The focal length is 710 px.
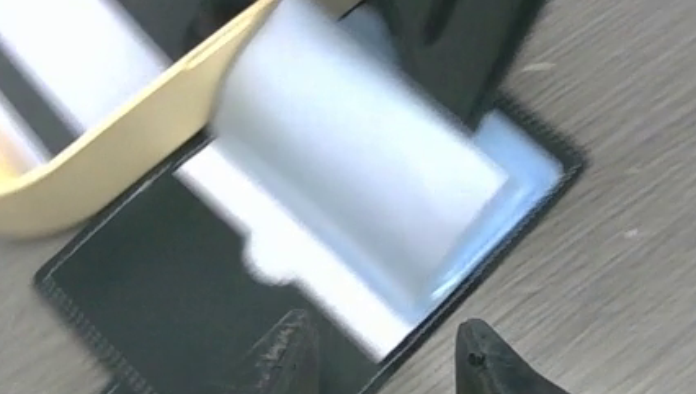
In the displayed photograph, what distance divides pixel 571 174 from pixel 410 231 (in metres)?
0.067

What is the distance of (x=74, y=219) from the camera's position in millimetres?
231

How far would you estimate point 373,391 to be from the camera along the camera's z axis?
0.208m

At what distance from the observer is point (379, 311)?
21.7 centimetres

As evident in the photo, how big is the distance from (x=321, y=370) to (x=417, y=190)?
0.200ft

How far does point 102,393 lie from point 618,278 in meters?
0.168

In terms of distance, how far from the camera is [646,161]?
245 millimetres

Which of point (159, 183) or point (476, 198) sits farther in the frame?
point (159, 183)

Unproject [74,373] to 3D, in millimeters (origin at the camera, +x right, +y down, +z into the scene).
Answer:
(-84, 55, 220)

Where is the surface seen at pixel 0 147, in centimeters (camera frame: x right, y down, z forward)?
(-11.1, -1.5, 23.5)

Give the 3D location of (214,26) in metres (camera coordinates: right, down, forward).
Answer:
(-0.046, -0.058, 0.253)

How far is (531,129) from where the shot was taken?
0.239m

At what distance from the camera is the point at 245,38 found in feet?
0.735

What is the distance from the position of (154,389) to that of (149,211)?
58mm

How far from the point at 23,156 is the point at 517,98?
0.166 meters

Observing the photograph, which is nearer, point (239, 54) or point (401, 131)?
point (401, 131)

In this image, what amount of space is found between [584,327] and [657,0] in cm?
13.5

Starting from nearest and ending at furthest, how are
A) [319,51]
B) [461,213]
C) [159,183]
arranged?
[461,213]
[319,51]
[159,183]

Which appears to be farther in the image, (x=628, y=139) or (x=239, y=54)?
(x=628, y=139)

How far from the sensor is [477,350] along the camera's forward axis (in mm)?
117

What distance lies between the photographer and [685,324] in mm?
222

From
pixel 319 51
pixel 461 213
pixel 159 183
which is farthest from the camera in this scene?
pixel 159 183

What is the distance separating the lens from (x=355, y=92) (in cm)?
20.9
